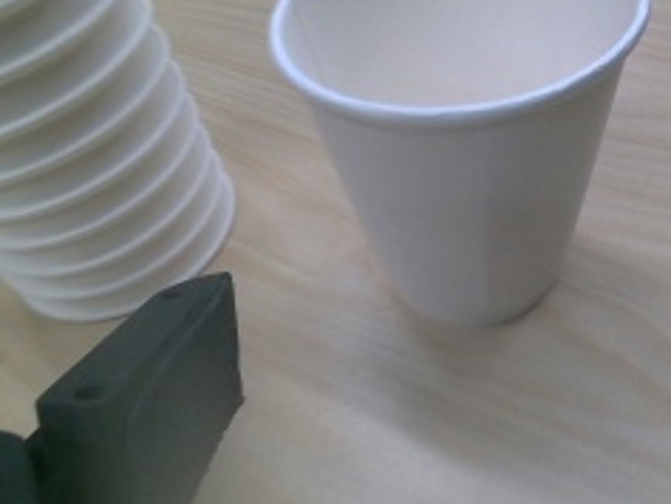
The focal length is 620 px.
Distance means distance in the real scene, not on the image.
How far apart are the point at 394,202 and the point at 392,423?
66mm

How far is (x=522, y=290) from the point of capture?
179 mm

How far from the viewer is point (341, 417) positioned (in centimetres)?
18.1

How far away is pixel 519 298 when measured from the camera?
0.599 ft

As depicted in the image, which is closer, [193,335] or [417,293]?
[193,335]

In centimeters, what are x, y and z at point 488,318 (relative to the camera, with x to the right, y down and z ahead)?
(4.8, 2.1, 18.7)

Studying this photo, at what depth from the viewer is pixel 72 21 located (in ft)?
0.552

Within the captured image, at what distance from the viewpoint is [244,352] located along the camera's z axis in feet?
0.672

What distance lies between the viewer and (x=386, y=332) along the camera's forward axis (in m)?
0.198

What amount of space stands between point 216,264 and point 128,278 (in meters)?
0.031

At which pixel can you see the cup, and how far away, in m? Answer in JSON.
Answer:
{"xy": [471, 114], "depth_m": 0.124}

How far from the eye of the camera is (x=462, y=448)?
0.547 ft

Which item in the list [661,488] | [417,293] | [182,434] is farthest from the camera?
[417,293]

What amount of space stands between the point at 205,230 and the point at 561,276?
12.5 cm

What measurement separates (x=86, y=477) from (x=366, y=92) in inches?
5.58

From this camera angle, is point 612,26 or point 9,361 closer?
point 612,26

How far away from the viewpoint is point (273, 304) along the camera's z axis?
0.216 m

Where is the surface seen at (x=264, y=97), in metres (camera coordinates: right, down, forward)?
(-0.032, -0.073, 0.301)
